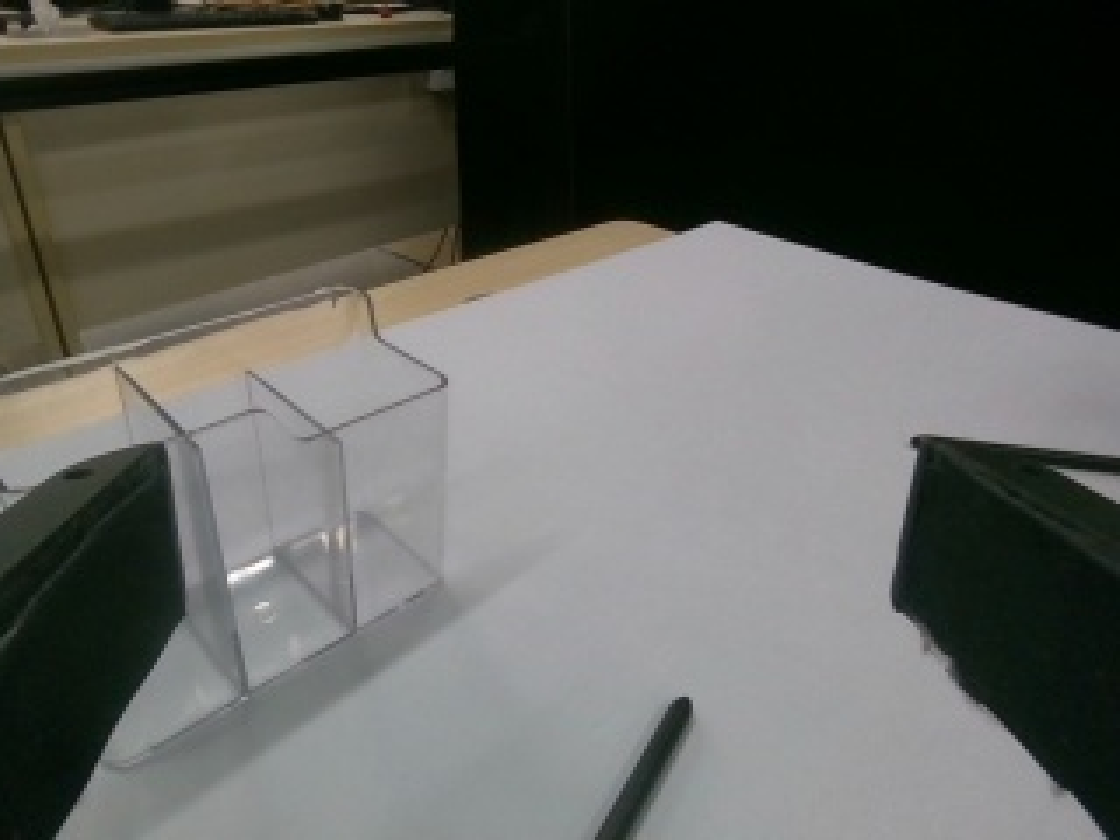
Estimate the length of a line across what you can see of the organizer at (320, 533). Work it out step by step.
True size ≈ 11.2 cm
Edges: (173, 334), (312, 655)
Size in pixels = √((312 − 173)² + (655 − 334)²) = 350 px
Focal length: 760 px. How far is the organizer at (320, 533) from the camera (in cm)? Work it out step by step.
Distance = focal length × true size ÷ size in pixels = 760 × 11.2 ÷ 350 = 24.3 cm
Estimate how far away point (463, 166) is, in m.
1.425
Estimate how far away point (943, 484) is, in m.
0.083
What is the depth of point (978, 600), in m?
0.078
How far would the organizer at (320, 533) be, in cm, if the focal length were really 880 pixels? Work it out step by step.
Distance = focal length × true size ÷ size in pixels = 880 × 11.2 ÷ 350 = 28.2 cm
